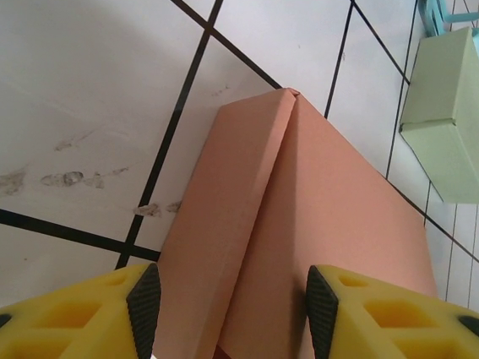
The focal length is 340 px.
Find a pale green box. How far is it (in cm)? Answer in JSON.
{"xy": [450, 120], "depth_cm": 26.0}
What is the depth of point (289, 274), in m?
0.097
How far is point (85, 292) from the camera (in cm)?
7.3
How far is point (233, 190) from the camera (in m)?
0.116
